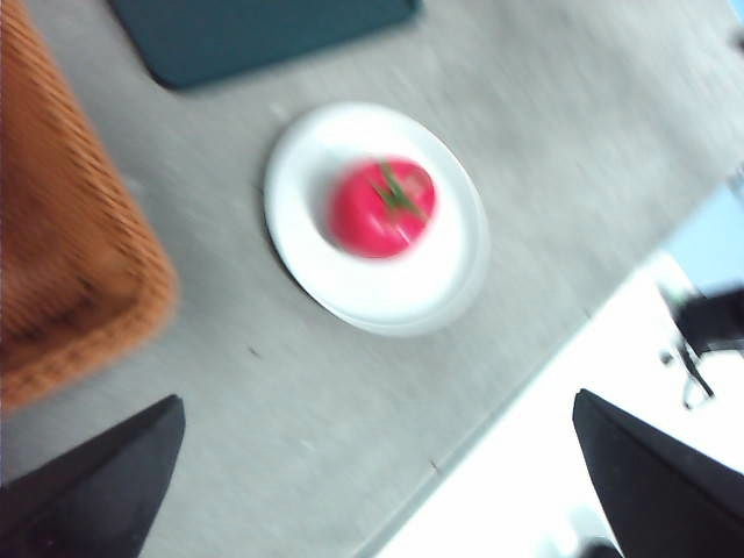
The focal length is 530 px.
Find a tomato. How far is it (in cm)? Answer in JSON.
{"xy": [383, 209], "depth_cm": 35.9}
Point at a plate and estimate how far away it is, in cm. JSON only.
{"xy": [448, 292], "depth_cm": 42.9}
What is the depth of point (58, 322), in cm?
30.2
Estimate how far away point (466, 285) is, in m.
0.433
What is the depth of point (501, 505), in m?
0.410
